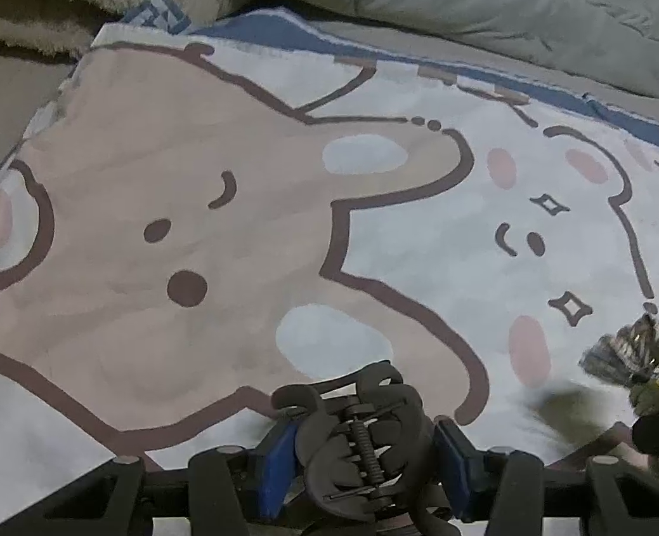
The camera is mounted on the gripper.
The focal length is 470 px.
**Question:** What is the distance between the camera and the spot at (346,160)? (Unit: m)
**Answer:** ~0.356 m

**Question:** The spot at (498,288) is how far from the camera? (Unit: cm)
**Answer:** ~29.5 cm

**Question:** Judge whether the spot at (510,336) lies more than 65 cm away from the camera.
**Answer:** no

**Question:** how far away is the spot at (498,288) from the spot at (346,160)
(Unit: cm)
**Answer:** ~14.8 cm

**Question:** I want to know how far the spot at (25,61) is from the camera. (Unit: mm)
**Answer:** ~429 mm

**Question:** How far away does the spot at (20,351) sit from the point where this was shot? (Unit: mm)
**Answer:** ~221 mm

